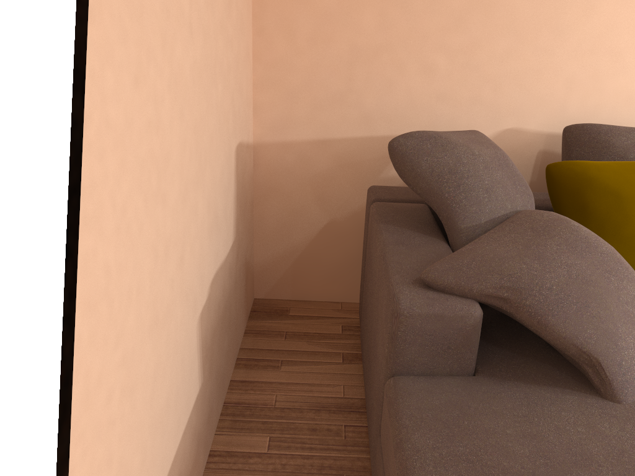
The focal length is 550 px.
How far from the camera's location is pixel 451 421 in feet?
4.51

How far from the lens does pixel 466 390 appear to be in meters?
1.50

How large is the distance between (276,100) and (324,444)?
1.62 meters

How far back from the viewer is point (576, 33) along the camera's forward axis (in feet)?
8.49

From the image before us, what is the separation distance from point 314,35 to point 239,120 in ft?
2.02

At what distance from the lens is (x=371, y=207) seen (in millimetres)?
2391

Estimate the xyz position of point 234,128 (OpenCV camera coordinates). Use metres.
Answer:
(-0.34, -0.45, 2.25)

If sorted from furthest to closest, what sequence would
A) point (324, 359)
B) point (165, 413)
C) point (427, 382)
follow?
point (324, 359) > point (427, 382) > point (165, 413)

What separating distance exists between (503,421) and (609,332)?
39cm

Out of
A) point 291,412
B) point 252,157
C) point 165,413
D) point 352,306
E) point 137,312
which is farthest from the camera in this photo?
point 352,306

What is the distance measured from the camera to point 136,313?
1151 millimetres

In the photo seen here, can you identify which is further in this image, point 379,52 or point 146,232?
point 379,52

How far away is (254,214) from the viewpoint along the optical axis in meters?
2.96

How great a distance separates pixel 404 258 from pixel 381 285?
0.39 ft

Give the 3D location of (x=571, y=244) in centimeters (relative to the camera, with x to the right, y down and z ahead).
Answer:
(79, 2, 170)

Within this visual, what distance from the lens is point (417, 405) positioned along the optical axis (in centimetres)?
145

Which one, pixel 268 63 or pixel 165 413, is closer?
pixel 165 413

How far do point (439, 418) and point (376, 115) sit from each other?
1.73 metres

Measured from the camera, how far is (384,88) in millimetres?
2704

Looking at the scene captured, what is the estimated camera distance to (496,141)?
2.78m

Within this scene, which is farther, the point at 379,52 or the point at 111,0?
the point at 379,52

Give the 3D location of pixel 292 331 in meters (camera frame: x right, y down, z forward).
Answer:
(-0.13, 0.48, 2.81)

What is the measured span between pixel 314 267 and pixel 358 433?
1119mm
